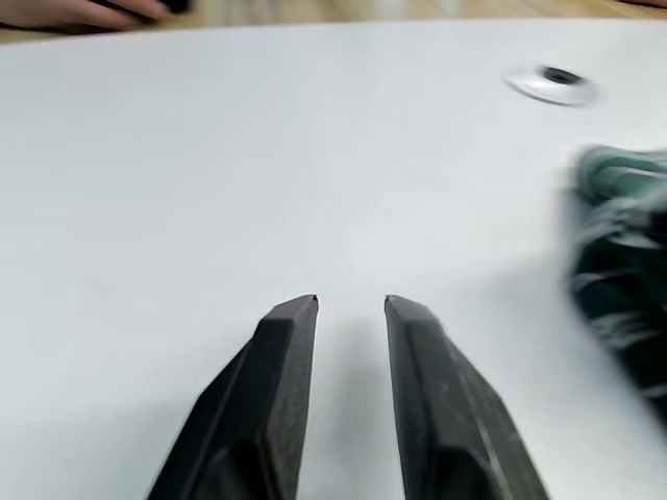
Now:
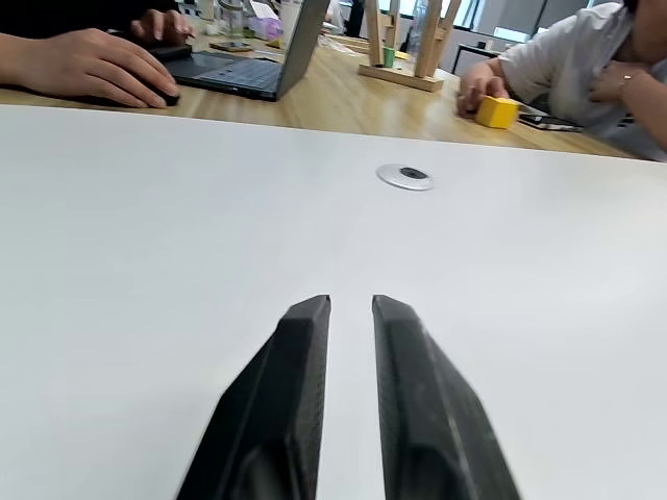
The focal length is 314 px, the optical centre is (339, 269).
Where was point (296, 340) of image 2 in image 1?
on the gripper
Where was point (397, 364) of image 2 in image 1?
on the gripper
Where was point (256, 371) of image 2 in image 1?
on the gripper
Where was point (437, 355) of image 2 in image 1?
on the gripper
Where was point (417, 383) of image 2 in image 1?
on the gripper
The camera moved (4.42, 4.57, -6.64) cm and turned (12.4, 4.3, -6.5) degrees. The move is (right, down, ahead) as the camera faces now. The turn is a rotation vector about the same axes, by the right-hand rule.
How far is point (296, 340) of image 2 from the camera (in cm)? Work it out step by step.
Match in image 1: it moves with the camera, so can't triangulate
Estimated depth ≈ 7.0 cm
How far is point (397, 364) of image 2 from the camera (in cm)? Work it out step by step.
Match in image 1: it moves with the camera, so can't triangulate
Estimated depth ≈ 6.5 cm
